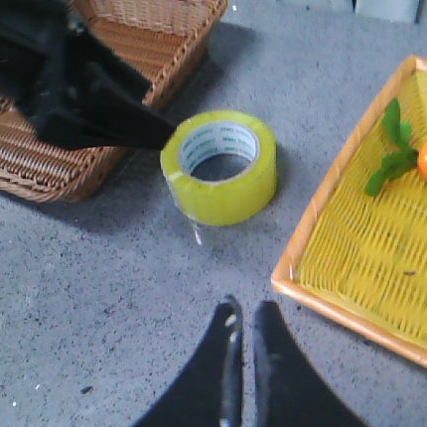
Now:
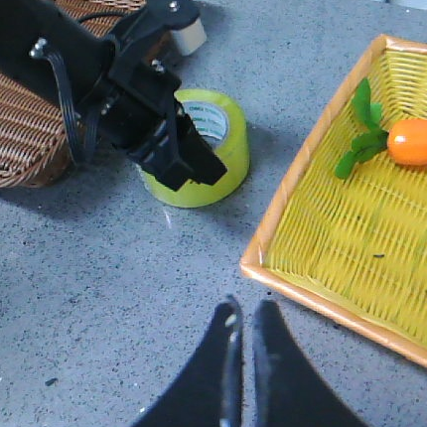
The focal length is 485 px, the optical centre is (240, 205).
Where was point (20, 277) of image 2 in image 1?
[57, 288]
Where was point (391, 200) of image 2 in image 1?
[422, 217]
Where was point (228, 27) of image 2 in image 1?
[259, 48]
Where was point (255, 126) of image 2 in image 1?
[284, 144]
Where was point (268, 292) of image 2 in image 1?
[298, 307]
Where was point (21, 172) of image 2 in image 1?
[60, 187]
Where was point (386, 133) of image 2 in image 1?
[416, 152]
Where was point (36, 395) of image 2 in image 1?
[72, 403]
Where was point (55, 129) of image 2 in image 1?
hidden
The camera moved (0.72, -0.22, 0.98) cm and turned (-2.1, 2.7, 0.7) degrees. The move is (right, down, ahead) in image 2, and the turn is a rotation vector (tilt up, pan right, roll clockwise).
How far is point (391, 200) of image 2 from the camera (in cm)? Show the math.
Match in image 1: (422, 217)
Lens distortion: small
Corrected for the turn = (422, 217) rotated by (2.1, -2.7, -0.7) degrees = (396, 197)
Shift in x = 396 - 391 = 5 px, too small to triangulate
Estimated depth ~ 43.6 cm
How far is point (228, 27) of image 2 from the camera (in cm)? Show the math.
Match in image 1: (259, 48)
Lens distortion: small
Corrected for the turn = (259, 48) rotated by (2.1, -2.7, -0.7) degrees = (234, 28)
Shift in x = 234 - 228 = 6 px, too small to triangulate
Estimated depth ~ 60.9 cm
